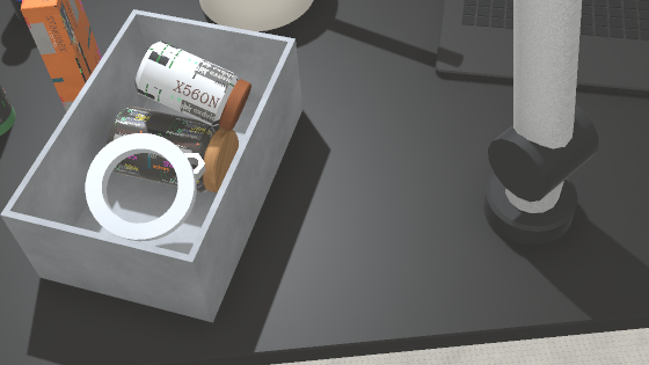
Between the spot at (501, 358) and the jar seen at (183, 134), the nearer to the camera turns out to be the jar seen at (183, 134).
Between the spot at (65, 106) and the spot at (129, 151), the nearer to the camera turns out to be the spot at (129, 151).
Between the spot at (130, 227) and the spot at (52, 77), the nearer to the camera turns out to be the spot at (130, 227).
